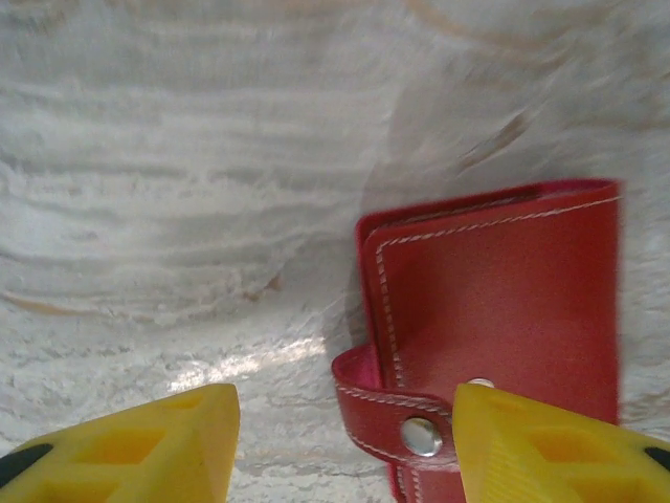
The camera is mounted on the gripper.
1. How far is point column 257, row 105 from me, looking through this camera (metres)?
Depth: 0.109 metres.
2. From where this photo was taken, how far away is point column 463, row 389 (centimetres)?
The depth is 8.7 centimetres.
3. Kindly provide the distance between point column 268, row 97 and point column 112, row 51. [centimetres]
Best guess: 3.9 centimetres.
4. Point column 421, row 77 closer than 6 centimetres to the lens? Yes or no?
no
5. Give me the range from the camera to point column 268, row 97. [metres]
The camera is 0.109 metres from point column 268, row 97.
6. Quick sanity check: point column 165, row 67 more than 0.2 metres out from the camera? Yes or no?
no
